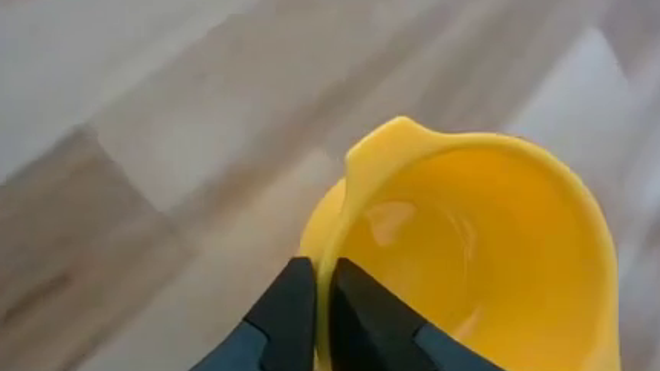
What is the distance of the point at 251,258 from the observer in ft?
0.44

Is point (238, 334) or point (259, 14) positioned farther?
point (259, 14)

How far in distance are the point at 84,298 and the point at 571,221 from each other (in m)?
0.12

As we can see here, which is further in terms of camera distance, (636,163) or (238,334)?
(636,163)

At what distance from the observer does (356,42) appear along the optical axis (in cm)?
15.8

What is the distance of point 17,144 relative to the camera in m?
0.11

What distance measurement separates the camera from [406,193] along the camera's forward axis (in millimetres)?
137

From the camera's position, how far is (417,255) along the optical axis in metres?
0.14

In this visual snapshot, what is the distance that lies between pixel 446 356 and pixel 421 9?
0.14 meters

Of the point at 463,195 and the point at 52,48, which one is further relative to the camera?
the point at 463,195

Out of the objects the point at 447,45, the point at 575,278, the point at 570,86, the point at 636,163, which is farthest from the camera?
the point at 636,163

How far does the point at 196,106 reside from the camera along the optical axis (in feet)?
0.42

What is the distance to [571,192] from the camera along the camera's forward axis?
125mm

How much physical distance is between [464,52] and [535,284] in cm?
8.6

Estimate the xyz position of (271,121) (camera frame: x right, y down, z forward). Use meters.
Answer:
(-0.017, -0.018, 0.141)

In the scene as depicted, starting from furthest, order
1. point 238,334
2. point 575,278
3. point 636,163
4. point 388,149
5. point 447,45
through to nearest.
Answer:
point 636,163, point 447,45, point 575,278, point 388,149, point 238,334

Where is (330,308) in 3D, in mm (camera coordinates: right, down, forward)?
(0, 23, 93)

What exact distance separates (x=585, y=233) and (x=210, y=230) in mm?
95

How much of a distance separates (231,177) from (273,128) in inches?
0.75

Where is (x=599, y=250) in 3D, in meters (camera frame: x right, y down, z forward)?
(0.066, 0.016, 0.128)

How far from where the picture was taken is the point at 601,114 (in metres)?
0.22

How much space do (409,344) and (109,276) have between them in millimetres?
80

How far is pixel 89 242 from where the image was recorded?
0.372 ft
